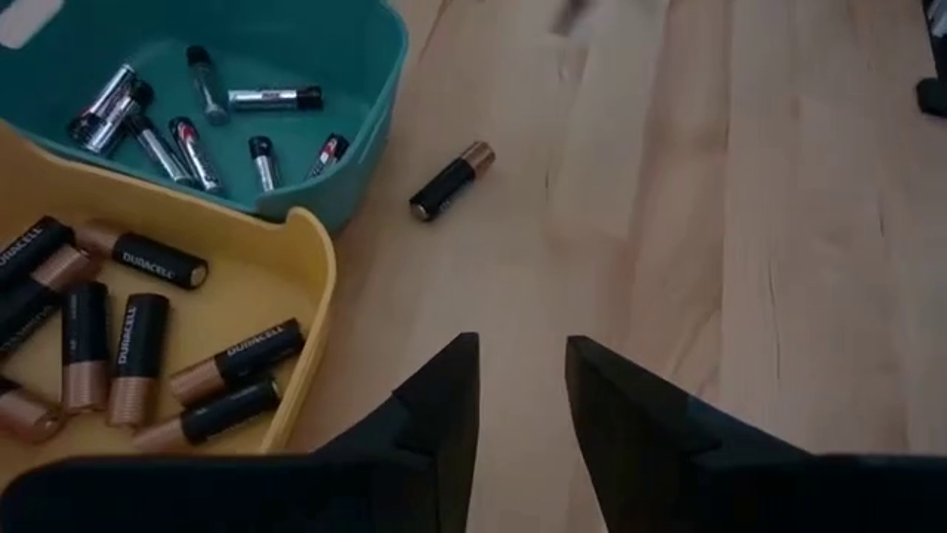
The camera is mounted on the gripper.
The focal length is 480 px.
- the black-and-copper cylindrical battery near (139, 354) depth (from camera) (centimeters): 17
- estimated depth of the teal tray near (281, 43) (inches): 9
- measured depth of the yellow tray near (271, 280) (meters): 0.20
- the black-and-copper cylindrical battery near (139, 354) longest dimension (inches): 2
